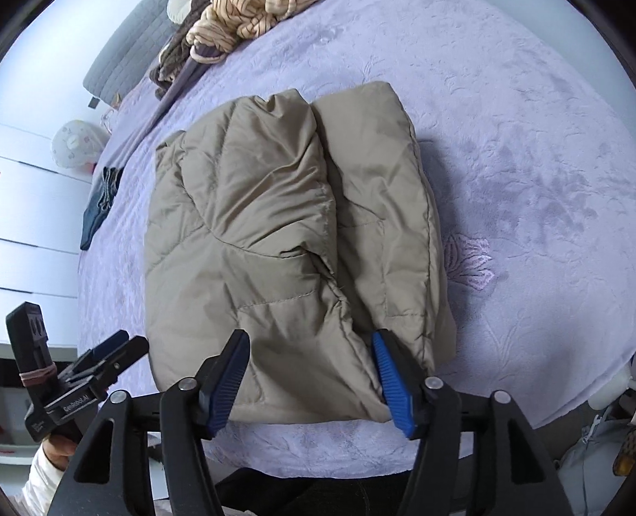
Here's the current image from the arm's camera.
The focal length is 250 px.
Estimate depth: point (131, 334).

42.6 cm

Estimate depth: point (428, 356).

13.0 cm

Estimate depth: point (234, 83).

41.9 cm

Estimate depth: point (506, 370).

15.3 cm

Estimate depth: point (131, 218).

51.2 cm

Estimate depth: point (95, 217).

65.8 cm

